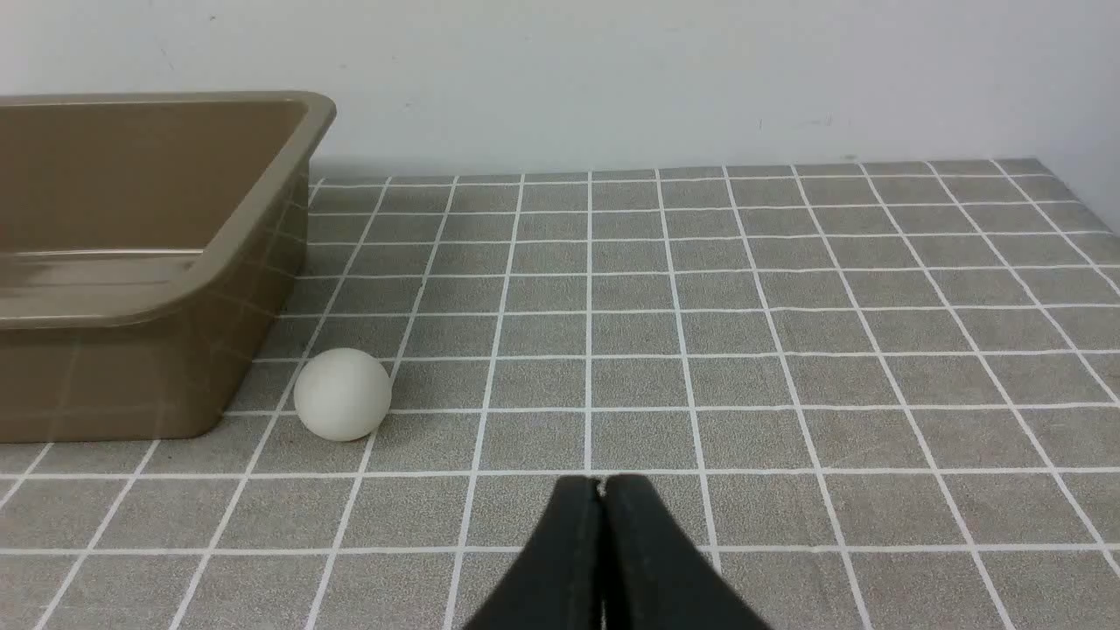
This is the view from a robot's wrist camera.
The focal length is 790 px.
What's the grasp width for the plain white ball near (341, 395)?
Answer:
Roughly 4.0 centimetres.
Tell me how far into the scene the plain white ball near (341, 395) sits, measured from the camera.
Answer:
I'd say 33.4 centimetres.
